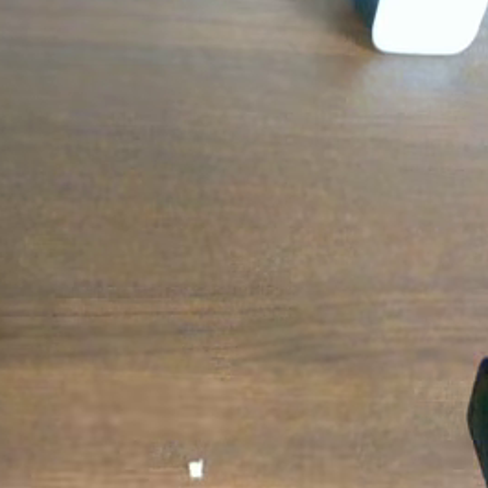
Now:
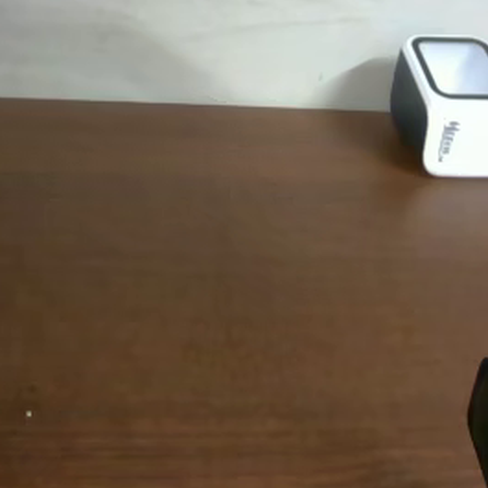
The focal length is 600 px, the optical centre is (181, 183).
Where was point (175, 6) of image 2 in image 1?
out of view
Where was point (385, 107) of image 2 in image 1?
out of view
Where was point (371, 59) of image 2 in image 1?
out of view
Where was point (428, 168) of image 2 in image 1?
[377, 44]
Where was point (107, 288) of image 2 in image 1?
[39, 165]
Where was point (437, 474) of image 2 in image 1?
[349, 347]
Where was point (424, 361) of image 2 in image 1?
[350, 241]
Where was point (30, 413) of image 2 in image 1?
out of view
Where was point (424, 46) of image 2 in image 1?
out of view
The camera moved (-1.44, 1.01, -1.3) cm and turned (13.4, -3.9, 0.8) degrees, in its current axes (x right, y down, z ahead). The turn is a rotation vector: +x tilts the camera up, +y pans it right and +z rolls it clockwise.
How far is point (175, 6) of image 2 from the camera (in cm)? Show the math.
In image 1: out of view, so can't triangulate
Estimated depth ~ 57.7 cm
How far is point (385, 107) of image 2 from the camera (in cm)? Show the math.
In image 1: out of view, so can't triangulate
Estimated depth ~ 62.4 cm
